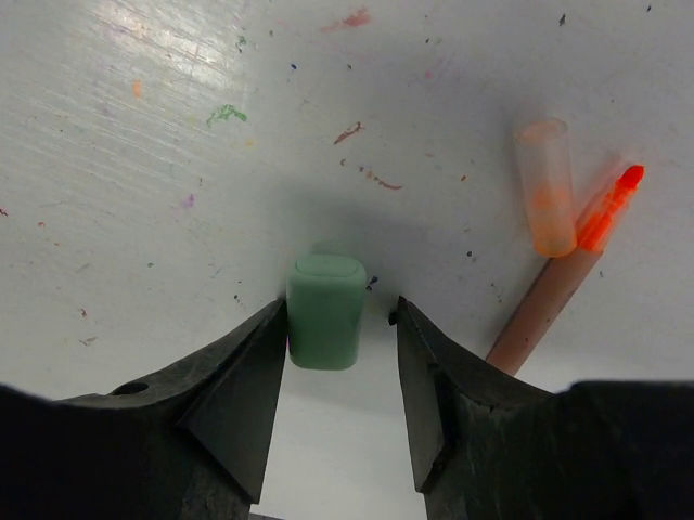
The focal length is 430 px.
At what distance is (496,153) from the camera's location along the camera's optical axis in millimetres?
117

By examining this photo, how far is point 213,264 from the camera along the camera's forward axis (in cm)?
13.8

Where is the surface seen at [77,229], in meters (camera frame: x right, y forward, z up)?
(-0.086, 0.130, 0.009)

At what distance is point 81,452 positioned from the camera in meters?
0.045

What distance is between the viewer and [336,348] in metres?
0.137

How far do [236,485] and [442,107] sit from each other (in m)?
0.101

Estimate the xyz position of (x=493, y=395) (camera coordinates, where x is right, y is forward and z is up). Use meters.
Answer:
(0.023, 0.069, -0.023)

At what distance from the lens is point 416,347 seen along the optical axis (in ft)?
0.343

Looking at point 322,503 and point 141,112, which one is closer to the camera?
point 141,112

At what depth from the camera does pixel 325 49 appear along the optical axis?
101 mm

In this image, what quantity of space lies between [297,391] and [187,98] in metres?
0.121

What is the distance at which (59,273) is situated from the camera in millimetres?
140

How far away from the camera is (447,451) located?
0.215 ft

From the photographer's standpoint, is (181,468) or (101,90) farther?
(101,90)

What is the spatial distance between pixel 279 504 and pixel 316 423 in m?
0.083

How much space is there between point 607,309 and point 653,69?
8.2 cm

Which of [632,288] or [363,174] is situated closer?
[363,174]
